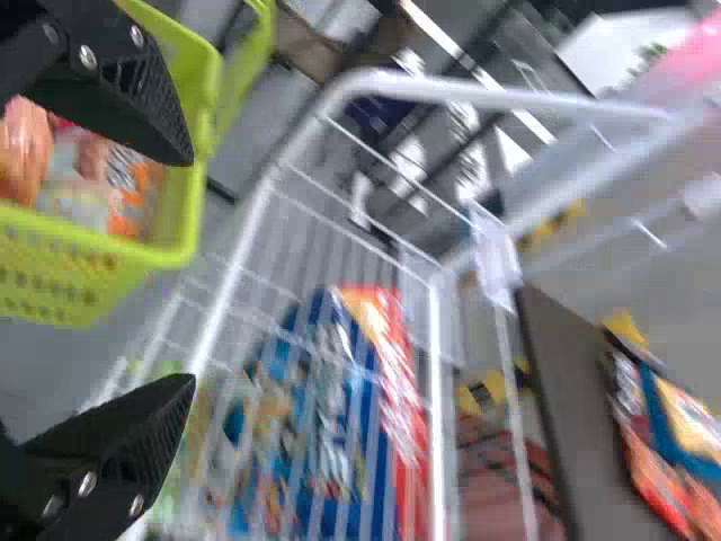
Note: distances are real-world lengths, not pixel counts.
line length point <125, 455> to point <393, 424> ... 35 cm.
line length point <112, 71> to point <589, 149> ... 222 cm.
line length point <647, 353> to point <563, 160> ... 108 cm.
